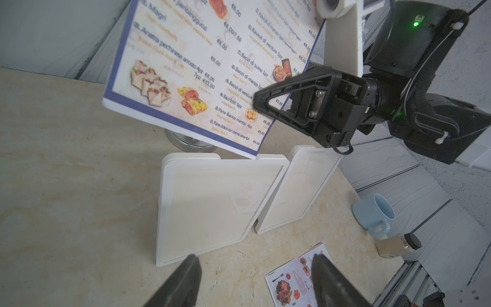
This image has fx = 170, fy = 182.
how far the DIM SUM INN menu seen at (202, 52) from the spice jar seen at (398, 245)
Reply in plain English.

67.6 cm

What's the blue mug's width? Reply in plain English.

12.1 cm wide.

Where along the depth axis is the spice jar, counting from the camera? Reply in plain English.

Estimated at 50.5 cm.

